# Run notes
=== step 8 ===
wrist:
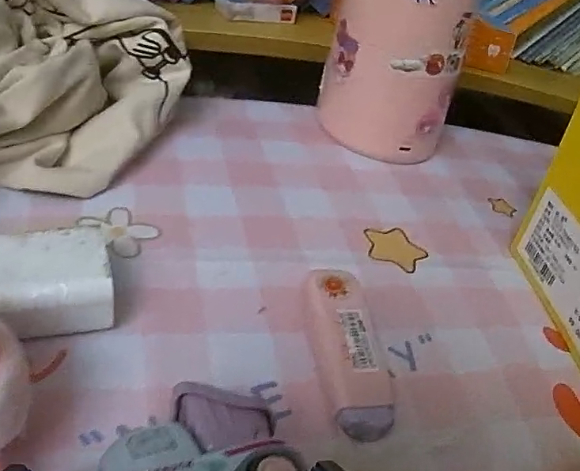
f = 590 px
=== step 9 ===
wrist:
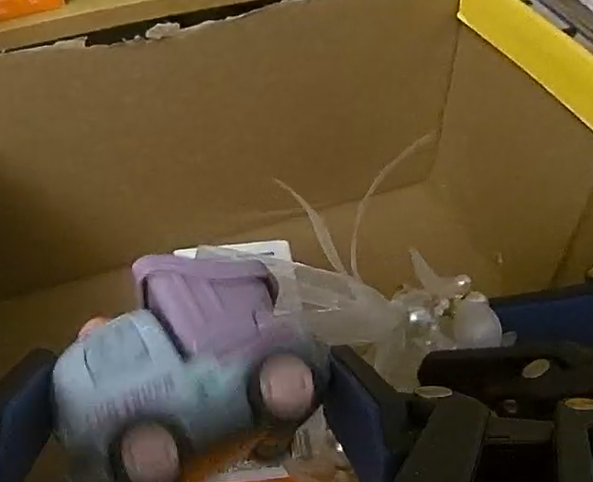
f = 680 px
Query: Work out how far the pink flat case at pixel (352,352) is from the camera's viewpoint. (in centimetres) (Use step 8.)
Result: 21.8 cm
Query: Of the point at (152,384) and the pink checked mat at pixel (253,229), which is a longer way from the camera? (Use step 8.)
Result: The pink checked mat at pixel (253,229)
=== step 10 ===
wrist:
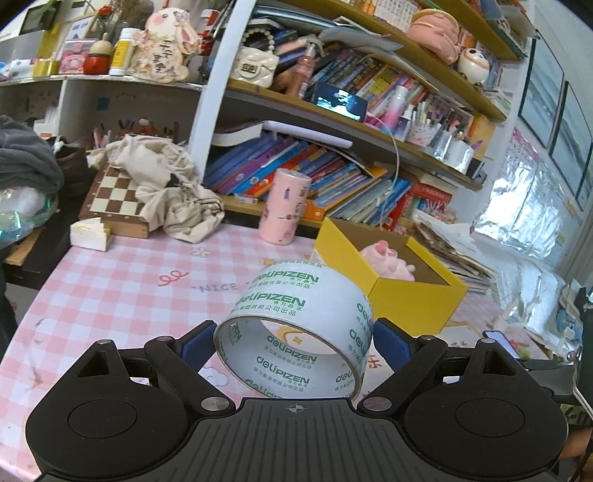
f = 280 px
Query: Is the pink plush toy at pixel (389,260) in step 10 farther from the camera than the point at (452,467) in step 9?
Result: Yes
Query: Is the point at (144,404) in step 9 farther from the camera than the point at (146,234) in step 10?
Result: No
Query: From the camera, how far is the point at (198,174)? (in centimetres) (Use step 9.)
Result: 27.4 cm
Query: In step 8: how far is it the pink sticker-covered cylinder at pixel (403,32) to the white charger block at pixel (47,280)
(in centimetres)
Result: 24.0 cm
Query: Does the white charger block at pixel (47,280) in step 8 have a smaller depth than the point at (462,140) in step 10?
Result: Yes
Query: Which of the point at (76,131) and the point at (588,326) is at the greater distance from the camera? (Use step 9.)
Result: The point at (76,131)
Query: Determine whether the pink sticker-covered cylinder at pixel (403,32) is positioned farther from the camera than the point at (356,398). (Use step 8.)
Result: Yes
